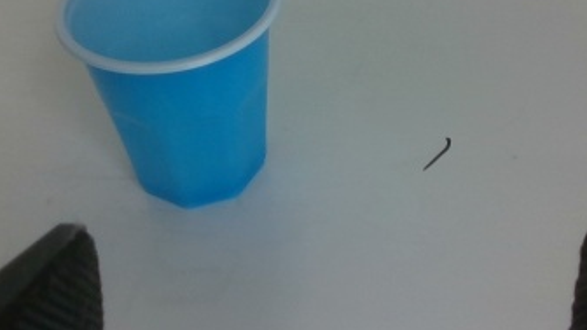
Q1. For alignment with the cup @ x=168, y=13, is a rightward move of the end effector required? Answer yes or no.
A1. No

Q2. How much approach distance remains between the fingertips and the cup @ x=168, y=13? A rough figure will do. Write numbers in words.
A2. Eighteen centimetres

